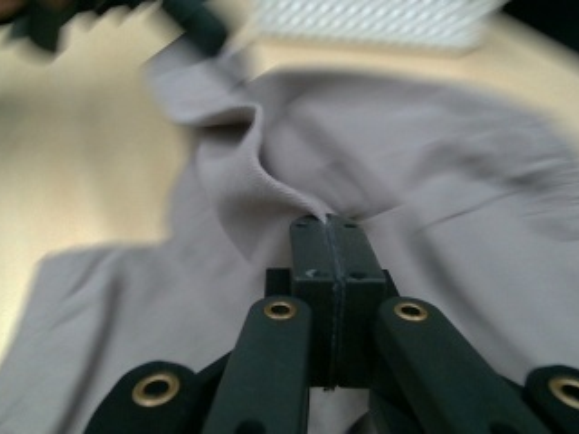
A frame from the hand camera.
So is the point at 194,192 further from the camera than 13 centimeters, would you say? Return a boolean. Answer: True
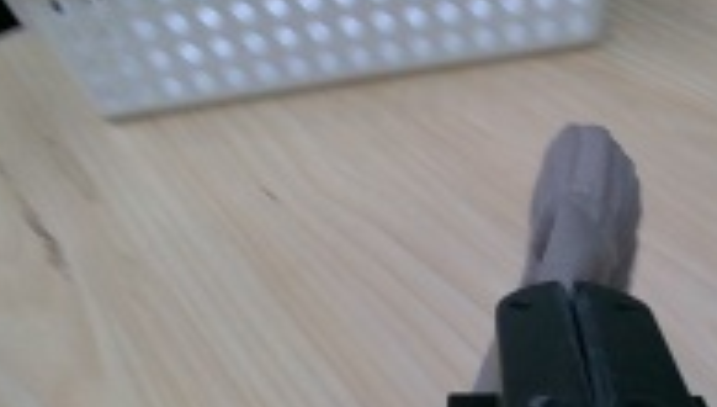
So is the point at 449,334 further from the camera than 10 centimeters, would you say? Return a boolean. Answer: True
